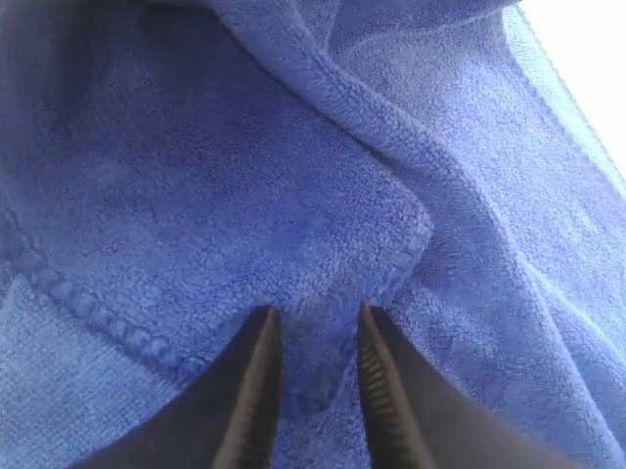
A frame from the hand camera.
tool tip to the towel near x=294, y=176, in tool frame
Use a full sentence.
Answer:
From the current fingertip position, the towel near x=294, y=176 is reached by moving 1 cm left, 3 cm up and 5 cm forward.
